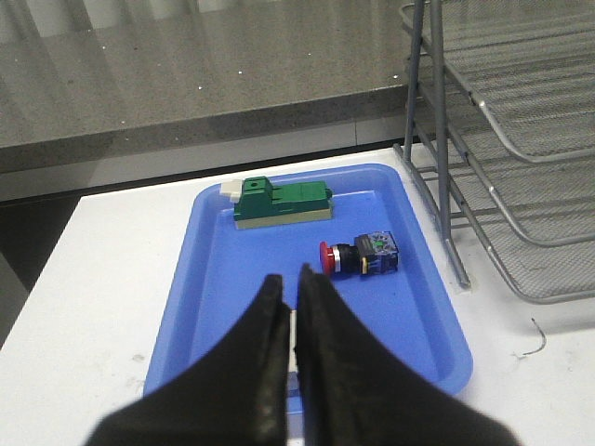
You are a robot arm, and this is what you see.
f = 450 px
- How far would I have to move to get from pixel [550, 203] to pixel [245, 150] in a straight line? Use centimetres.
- I get 39.6 cm.
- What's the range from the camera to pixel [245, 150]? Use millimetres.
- Around 666 mm.
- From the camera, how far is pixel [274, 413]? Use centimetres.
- Pixel [274, 413] sits about 6.3 cm away.
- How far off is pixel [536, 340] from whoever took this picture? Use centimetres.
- Looks like 38.7 cm.
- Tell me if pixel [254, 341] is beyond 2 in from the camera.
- Yep.
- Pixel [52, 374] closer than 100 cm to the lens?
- Yep.
